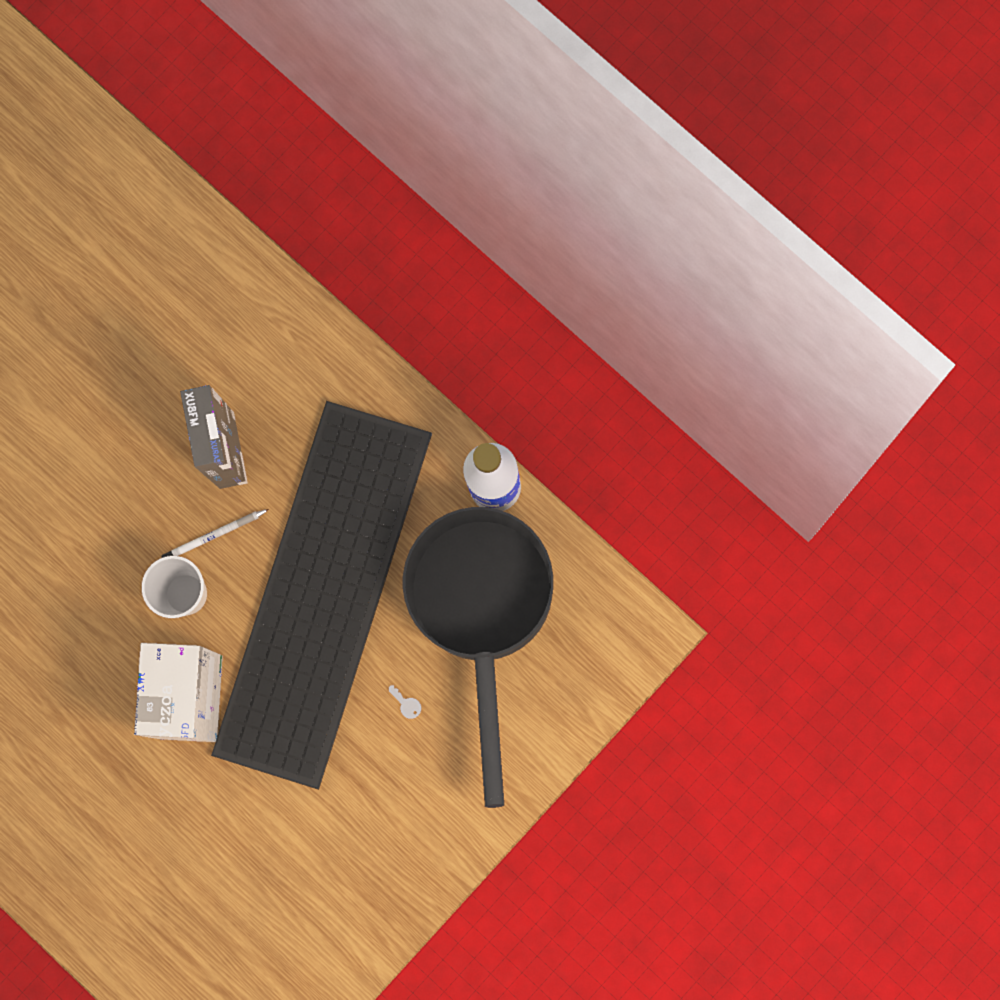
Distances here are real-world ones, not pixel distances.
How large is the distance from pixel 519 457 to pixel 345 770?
87.6 centimetres

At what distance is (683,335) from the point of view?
285.0 centimetres

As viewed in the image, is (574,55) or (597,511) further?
(597,511)

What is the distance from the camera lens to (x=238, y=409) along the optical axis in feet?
8.963

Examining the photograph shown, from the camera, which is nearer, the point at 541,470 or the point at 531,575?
the point at 531,575

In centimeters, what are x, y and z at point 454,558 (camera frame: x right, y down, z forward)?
(-5.3, 6.8, 269.5)

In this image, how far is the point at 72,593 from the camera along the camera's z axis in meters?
2.710

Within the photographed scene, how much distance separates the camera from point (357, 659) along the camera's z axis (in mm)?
2673

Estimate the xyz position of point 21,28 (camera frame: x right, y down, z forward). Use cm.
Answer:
(-57.9, -57.1, 280.4)

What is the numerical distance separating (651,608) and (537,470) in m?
0.777

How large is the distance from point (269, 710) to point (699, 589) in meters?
0.927

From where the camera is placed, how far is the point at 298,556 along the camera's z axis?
2692mm

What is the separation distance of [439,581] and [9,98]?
78.5 cm

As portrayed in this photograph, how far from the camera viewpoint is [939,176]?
346.7 centimetres

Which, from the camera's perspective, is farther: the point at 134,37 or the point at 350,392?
the point at 134,37

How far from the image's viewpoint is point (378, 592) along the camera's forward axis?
8.802 feet

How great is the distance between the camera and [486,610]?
268.5cm
